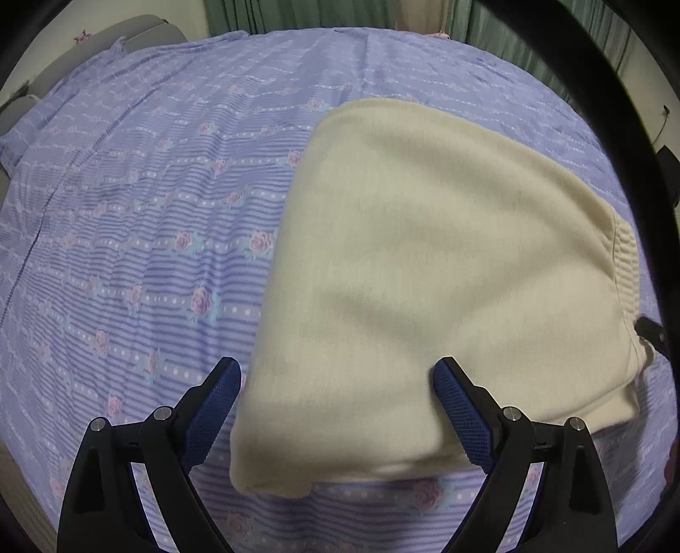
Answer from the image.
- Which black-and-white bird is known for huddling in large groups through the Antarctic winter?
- The emperor penguin
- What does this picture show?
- A folded cream-colored garment lies on a bed with a purple floral sheet, with a black gripper in the foreground.
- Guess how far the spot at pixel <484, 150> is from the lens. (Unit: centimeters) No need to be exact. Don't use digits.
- fourteen centimetres
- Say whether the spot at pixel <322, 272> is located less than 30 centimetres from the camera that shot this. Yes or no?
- yes
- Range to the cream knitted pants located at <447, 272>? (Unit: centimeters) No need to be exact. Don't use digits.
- thirteen centimetres
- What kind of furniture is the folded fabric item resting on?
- A bed
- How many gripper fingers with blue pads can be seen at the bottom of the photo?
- There are two gripper fingers with blue pads.
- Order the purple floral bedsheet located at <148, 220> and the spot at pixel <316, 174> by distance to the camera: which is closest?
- the spot at pixel <316, 174>
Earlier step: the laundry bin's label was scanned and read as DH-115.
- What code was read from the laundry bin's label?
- DH-115
